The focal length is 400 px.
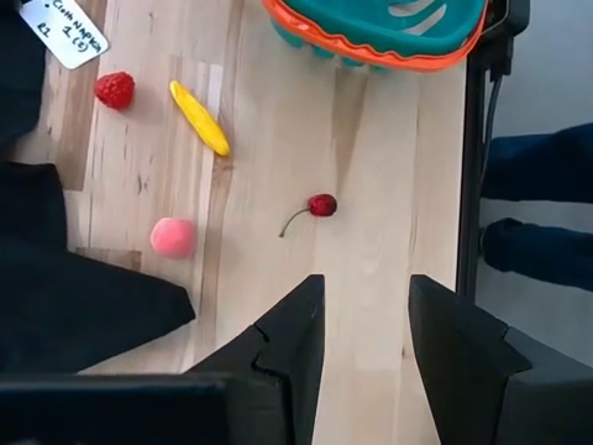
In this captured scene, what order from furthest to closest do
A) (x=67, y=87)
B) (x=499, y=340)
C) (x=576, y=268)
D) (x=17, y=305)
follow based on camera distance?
(x=576, y=268), (x=67, y=87), (x=17, y=305), (x=499, y=340)

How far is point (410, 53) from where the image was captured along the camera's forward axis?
0.890 ft

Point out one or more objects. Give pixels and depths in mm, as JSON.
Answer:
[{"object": "label card", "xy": [67, 29], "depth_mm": 307}]

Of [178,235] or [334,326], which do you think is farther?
[334,326]

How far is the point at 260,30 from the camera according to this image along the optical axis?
1.117ft

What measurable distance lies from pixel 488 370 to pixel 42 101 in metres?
0.340

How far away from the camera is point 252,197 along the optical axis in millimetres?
332

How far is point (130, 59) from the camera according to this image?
0.318 m

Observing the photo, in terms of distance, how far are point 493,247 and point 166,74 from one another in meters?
1.059

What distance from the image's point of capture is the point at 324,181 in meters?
0.345

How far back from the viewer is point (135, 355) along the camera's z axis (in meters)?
0.307

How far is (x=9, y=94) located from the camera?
0.967ft

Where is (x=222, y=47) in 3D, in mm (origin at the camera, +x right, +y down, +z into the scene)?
(-59, -142, 333)

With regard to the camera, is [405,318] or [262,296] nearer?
[262,296]

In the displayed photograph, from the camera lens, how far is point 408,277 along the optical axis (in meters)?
0.358

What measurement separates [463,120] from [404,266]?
0.156 meters

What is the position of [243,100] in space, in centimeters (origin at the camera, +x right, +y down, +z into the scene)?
(-4.2, -10.0, 33.5)

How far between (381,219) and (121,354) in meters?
0.229
